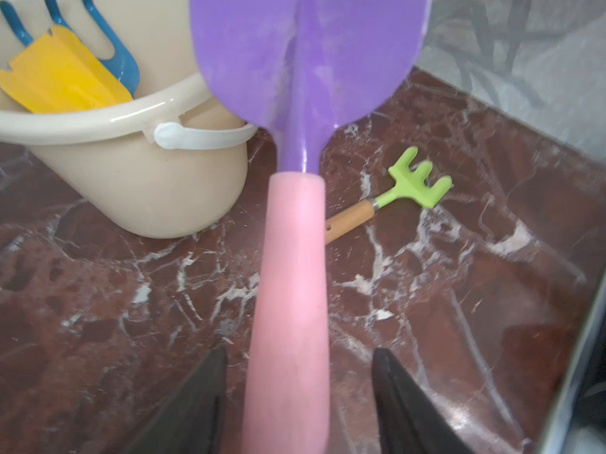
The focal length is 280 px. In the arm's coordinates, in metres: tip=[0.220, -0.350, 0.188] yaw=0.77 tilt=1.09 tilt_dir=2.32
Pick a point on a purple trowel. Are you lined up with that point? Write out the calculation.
Purple trowel: pixel (355, 22)
Going straight down, the gripper lands at: (298, 362)
Offset right in the picture ≈ 0.015 m
Offset up in the picture ≈ 0.079 m
Picture right, in the arm's axes = (cos(yaw), sin(yaw)) = (cos(0.77), sin(0.77)) = (0.718, 0.696)
Picture up, in the arm's axes = (-sin(yaw), cos(yaw)) = (-0.696, 0.718)
Move = offset right × picture right + offset up × picture up = 0.015 × (0.718, 0.696) + 0.079 × (-0.696, 0.718) = (-0.044, 0.067) m
Target = tip + move = (0.220, -0.350) + (-0.044, 0.067) = (0.176, -0.283) m
Length of the move = √((-0.044)² + 0.067²) = 0.080 m
Lined up (within 0.02 m)? 0.080 ≥ 0.02, so no
